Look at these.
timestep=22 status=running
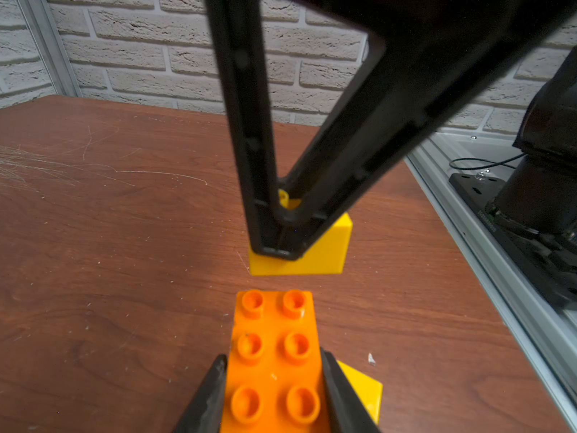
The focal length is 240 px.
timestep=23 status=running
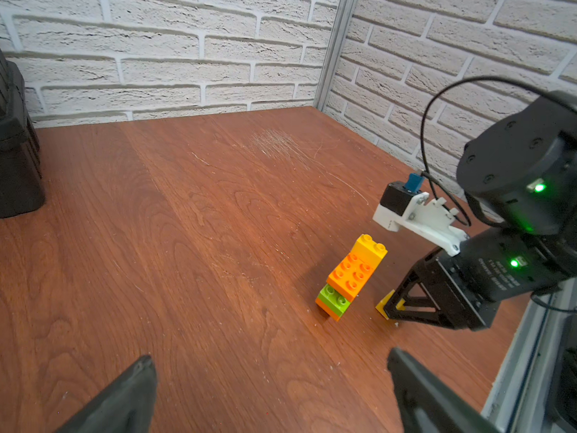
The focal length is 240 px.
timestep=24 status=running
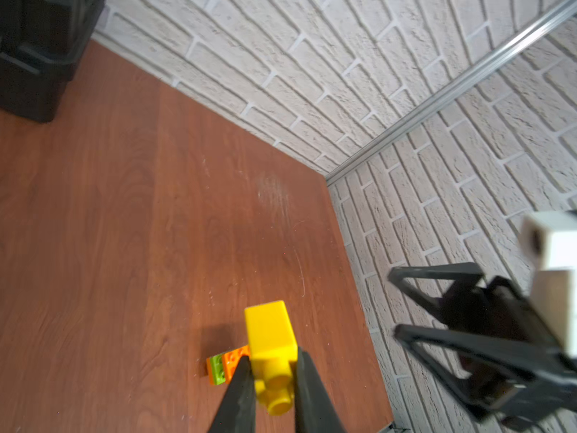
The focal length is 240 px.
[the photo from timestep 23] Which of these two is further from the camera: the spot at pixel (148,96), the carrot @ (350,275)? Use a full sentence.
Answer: As for the spot at pixel (148,96) and the carrot @ (350,275), the farther away is the spot at pixel (148,96).
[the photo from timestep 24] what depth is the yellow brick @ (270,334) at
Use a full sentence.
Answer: In camera coordinates, the yellow brick @ (270,334) has a depth of 7.6 centimetres.
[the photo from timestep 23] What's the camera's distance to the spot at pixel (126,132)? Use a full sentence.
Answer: The spot at pixel (126,132) lies at roughly 48.0 centimetres from the camera.
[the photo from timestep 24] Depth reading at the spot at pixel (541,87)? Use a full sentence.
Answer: The range from the camera to the spot at pixel (541,87) is 59.0 centimetres.
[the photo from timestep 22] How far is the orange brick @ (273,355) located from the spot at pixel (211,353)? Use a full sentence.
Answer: In the real scene, the orange brick @ (273,355) and the spot at pixel (211,353) are separated by 7.1 centimetres, point to point.
